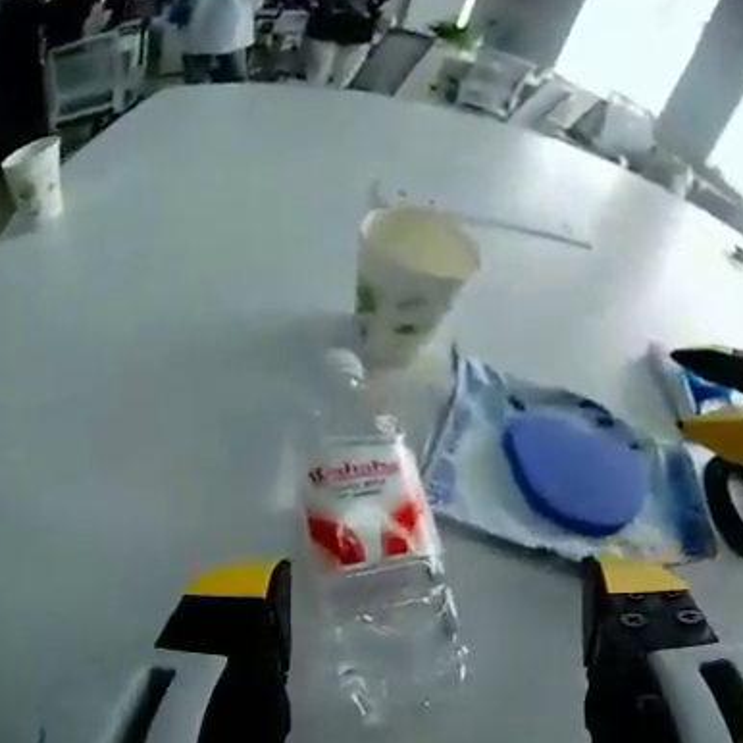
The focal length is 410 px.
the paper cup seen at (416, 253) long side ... 9.4 centimetres
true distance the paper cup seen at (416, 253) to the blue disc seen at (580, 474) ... 17.0 centimetres
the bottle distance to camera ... 12.9 centimetres
